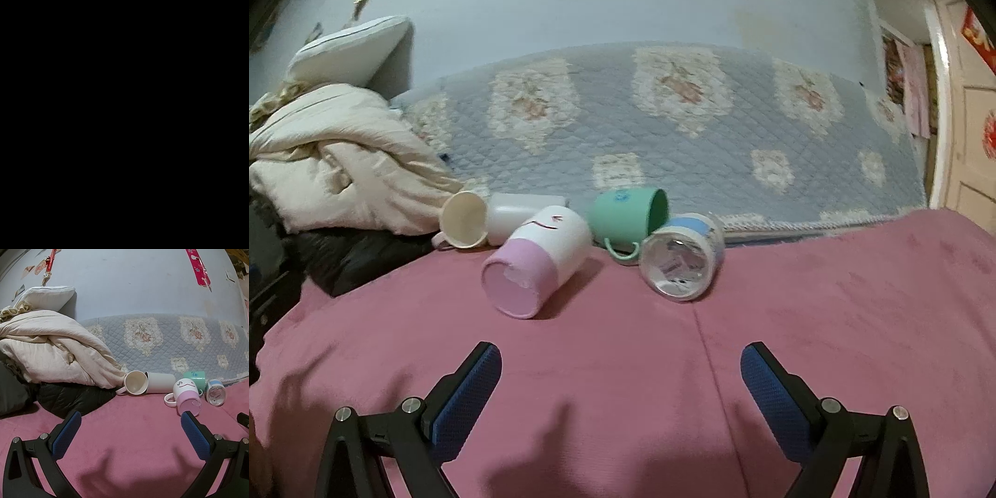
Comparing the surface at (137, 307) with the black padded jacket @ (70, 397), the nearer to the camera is the black padded jacket @ (70, 397).
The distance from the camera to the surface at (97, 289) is 0.599 meters.
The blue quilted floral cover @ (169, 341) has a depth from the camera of 0.544 meters.
